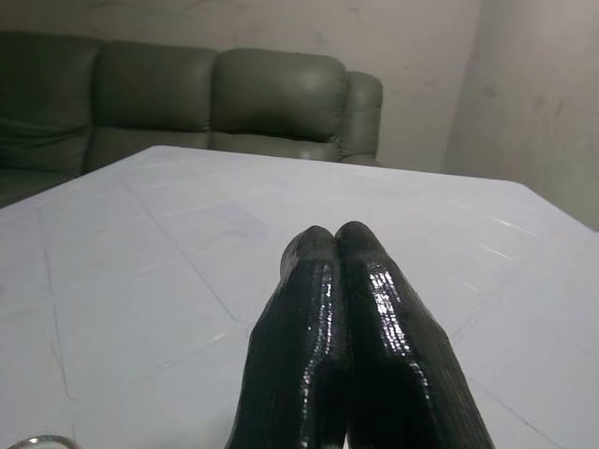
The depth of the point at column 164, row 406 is 20 cm.
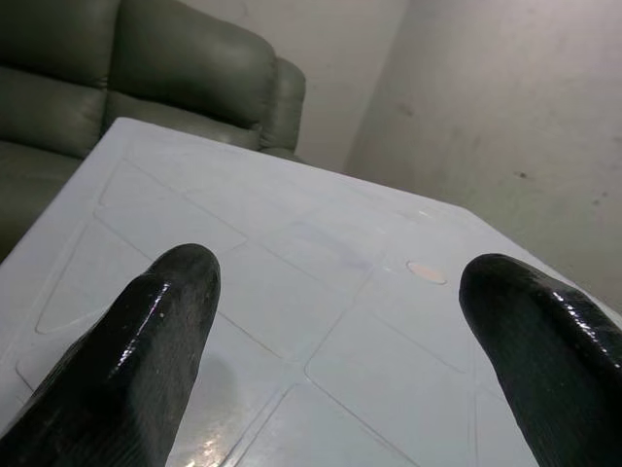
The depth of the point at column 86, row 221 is 33 cm.
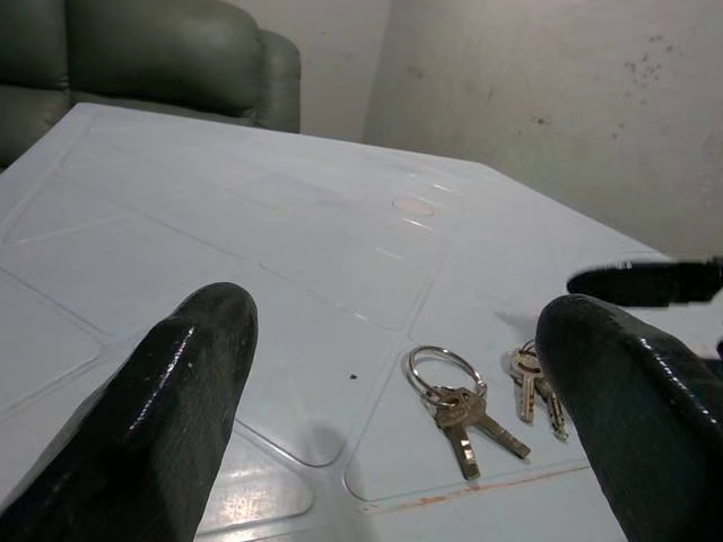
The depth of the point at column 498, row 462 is 20 cm.
